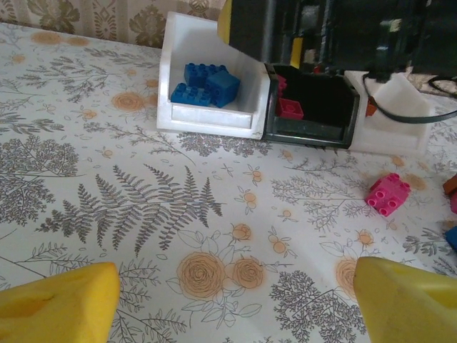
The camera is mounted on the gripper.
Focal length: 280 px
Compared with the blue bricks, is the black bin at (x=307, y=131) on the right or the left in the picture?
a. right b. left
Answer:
a
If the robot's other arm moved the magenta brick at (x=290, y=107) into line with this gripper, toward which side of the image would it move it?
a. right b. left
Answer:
b
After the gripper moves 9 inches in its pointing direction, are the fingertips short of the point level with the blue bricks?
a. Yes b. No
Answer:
a
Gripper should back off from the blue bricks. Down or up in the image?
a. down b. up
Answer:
a
